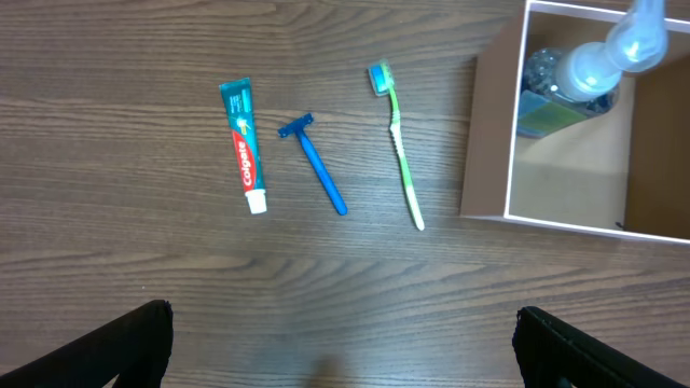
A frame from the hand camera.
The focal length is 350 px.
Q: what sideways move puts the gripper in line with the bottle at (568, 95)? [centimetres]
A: 17 cm to the right
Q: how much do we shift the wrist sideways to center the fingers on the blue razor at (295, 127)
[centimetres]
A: 5 cm to the left
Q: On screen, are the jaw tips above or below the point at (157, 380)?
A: above
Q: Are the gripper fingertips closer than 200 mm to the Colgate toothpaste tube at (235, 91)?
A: no
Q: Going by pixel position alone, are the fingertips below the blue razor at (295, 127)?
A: yes
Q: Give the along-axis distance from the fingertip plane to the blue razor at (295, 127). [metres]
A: 0.29 m
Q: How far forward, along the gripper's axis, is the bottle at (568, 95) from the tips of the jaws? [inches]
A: 8 in
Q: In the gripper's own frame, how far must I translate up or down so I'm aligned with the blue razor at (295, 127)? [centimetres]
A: 3 cm down
